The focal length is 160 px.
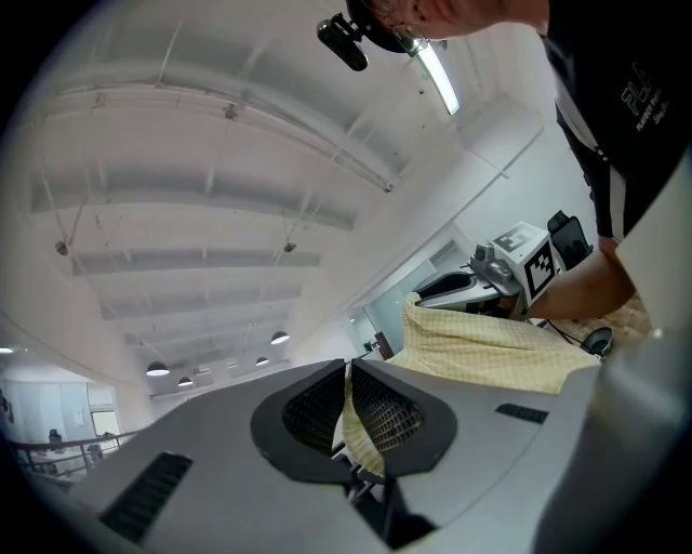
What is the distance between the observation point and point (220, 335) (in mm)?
4382

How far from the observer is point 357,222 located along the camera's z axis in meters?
3.84

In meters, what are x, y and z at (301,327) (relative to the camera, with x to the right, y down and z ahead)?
(-1.666, 1.878, 5.696)

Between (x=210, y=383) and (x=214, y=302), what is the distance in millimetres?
3841

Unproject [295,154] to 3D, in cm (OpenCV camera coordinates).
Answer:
(-74.9, -179.1, 201.3)

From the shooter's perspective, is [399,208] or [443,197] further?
[399,208]

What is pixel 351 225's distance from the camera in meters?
3.93

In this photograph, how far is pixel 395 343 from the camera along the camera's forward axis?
553.9 cm

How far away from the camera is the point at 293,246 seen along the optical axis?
2545mm

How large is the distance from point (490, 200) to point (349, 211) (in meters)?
2.85

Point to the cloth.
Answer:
(362,434)

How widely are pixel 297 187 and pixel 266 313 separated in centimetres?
412.7

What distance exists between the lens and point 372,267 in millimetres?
3689

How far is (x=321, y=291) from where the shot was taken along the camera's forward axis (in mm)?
4821

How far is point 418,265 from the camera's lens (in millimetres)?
4951

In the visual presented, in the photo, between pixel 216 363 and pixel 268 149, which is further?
pixel 216 363

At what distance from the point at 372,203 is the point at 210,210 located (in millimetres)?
3144
